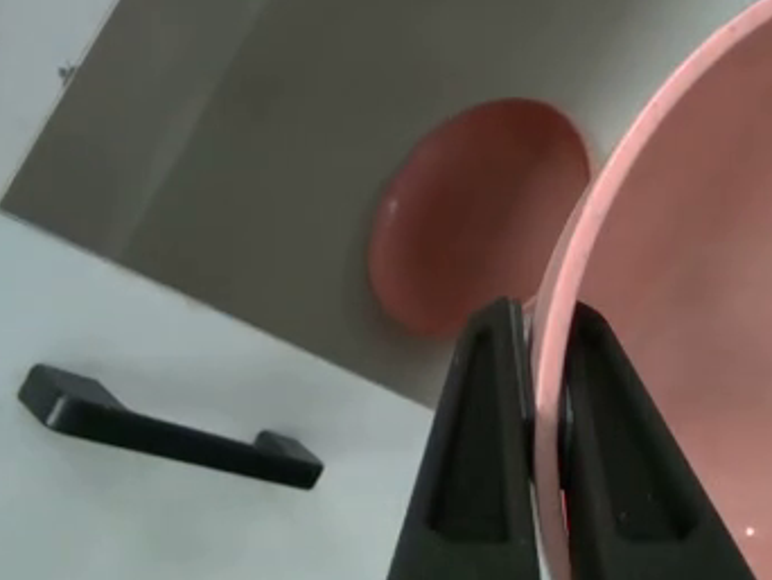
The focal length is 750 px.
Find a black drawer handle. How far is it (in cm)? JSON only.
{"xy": [75, 407], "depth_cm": 21.2}
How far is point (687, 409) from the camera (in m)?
0.17
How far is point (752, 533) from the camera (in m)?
0.17
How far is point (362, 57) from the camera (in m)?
0.52
